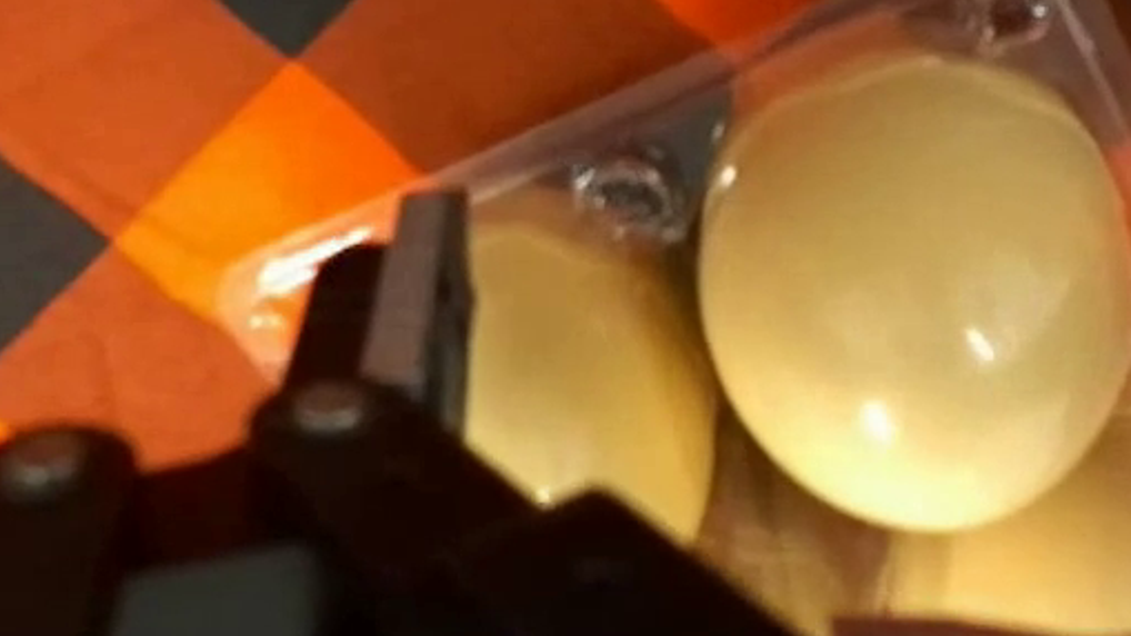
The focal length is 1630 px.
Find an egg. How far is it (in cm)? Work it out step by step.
Pixel: (916, 294)
Edge pixels: (916, 50), (916, 530)
Apparent size = 530 - 50 = 480 px
Physical size ~ 4.7 cm
Depth = focal length * physical size / apparent size = 1630 * 4.7 / 480 = 16.0 cm
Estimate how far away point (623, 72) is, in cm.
20.6
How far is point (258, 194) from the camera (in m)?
0.221
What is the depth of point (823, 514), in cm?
18.1
